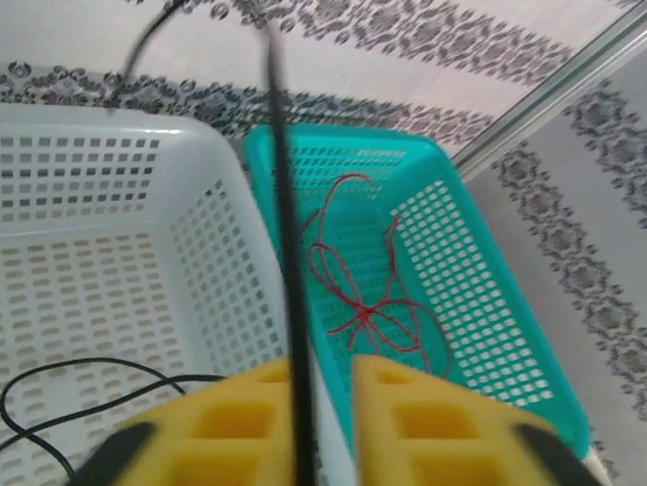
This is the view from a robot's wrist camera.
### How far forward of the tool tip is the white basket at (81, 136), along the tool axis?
Around 0.227 metres to go.

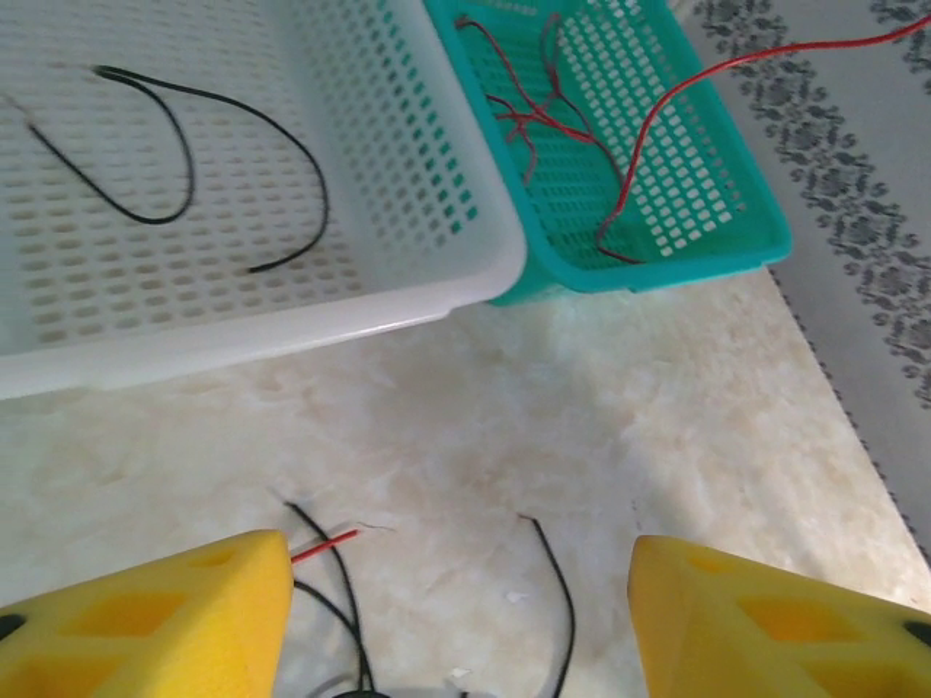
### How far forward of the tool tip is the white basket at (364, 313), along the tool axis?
Around 0.151 metres to go.

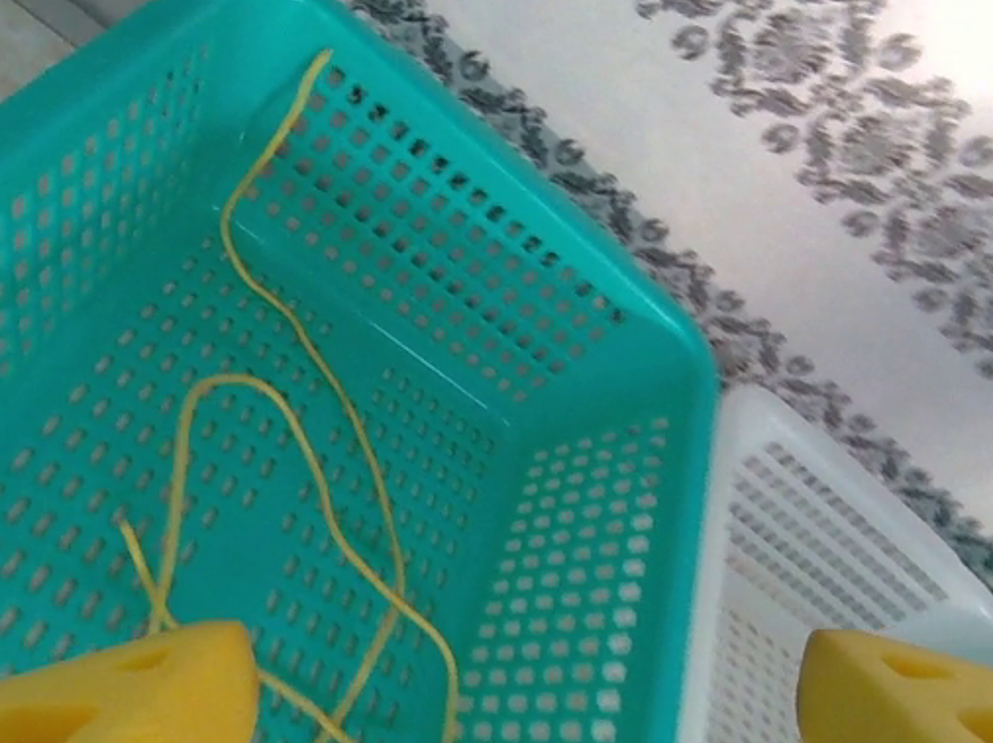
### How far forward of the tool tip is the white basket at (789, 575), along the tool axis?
Around 0.290 metres to go.

